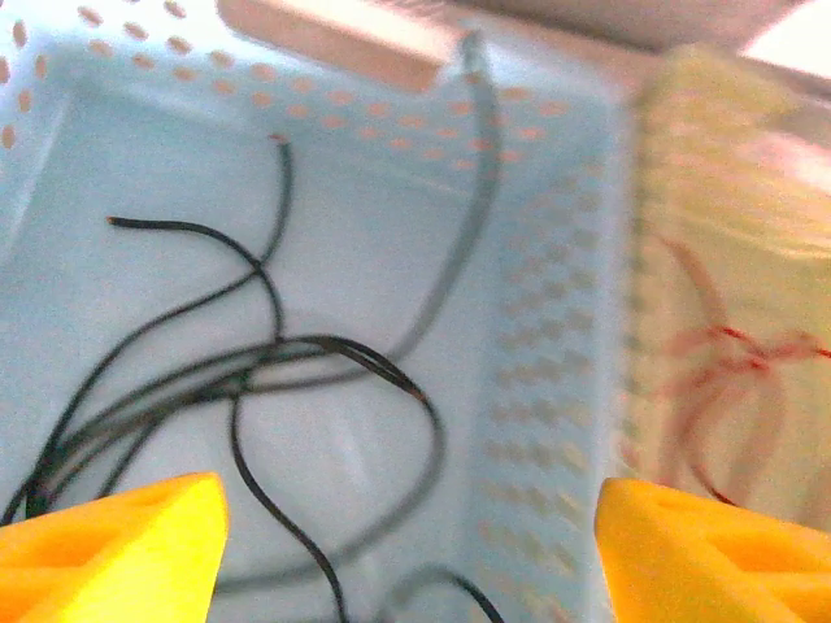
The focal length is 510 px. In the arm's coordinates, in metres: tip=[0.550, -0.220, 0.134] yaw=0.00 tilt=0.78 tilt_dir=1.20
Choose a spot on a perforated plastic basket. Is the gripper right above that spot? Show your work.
Perforated plastic basket: at (139, 110)
Where the gripper would land: (312, 474)
Gap right in the image ≈ -0.076 m
Gap up in the image ≈ 0.135 m
Image right, in the arm's axes = (cos(yaw), sin(yaw)) = (cos(0.00), sin(0.00)) = (1.000, 0.000)
Image up, in the arm's axes = (-sin(yaw), cos(yaw)) = (0.000, 1.000)
Move = gap right · image right + gap up · image up = -0.076 · (1.000, 0.000) + 0.135 · (0.000, 1.000) = (-0.076, 0.135) m
Target = tip + move = (0.550, -0.220) + (-0.076, 0.135) = (0.474, -0.085) m
Distance to move = √((-0.076)² + 0.135²) = 0.155 m
Lined up (within 0.02 m)? 0.155 ≥ 0.02, so no
